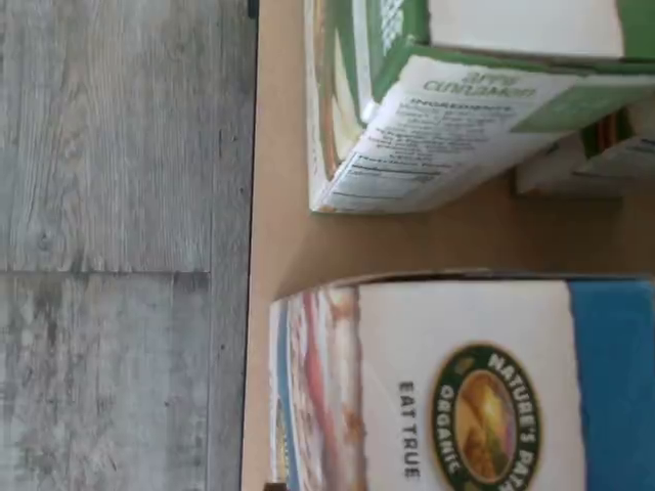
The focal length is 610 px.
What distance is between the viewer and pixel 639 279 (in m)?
0.124

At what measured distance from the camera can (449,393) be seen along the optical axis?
4.50 inches

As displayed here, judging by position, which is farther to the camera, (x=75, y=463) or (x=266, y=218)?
(x=75, y=463)

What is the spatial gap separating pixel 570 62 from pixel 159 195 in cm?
31.1

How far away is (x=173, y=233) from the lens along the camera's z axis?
0.393m

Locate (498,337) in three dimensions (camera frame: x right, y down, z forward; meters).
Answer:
(0.031, 0.015, 0.117)

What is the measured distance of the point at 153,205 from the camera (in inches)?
15.49

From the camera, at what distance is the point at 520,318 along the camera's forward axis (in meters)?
0.118

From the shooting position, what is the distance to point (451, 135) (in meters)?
0.175

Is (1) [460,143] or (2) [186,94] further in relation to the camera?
(2) [186,94]

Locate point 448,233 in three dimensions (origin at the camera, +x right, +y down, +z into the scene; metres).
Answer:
(0.060, -0.012, 0.328)

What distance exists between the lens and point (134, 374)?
0.381 meters

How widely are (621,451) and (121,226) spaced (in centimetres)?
33.6

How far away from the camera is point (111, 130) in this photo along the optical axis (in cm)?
39.6

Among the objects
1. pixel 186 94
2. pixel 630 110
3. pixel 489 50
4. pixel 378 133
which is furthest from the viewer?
pixel 186 94

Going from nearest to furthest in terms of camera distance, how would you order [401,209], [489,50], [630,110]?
[489,50]
[630,110]
[401,209]

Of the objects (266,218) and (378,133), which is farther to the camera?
(266,218)

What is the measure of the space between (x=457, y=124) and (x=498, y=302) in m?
0.063

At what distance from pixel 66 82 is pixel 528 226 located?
0.298m

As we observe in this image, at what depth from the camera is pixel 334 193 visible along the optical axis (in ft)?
0.859

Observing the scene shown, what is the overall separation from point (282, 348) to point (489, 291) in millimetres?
112

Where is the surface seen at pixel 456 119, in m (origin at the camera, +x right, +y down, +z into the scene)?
(0.031, -0.036, 0.160)

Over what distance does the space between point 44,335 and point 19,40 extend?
0.617 feet
